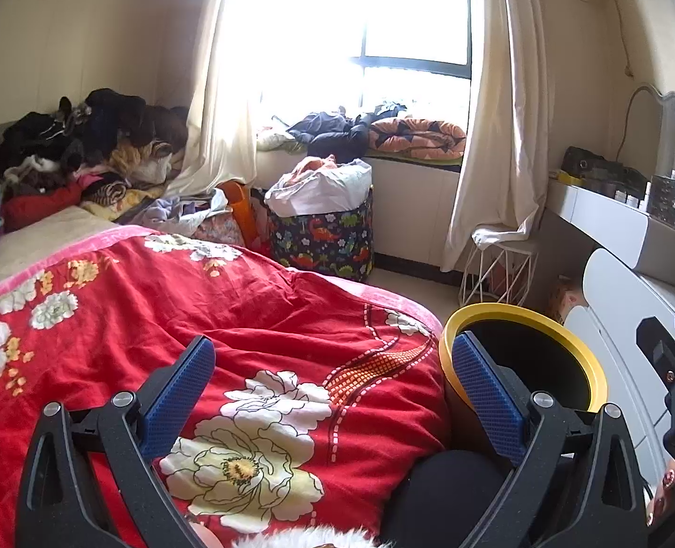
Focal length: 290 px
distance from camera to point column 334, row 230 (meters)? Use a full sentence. In camera coordinates, point column 334, row 230 has a depth of 1.262 m.
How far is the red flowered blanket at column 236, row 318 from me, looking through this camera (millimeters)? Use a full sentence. Along the camera's viewing axis, the red flowered blanket at column 236, row 318 is 386 mm out.
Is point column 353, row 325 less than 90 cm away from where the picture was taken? Yep.
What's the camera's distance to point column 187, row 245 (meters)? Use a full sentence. The range from the camera to point column 187, row 245 is 0.586 m.
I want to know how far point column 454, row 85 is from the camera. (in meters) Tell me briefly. The depth of point column 454, row 85 is 1.720 m.
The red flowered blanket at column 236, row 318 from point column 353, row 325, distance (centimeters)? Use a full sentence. From the red flowered blanket at column 236, row 318 to point column 353, row 325 it is 16.3 cm.
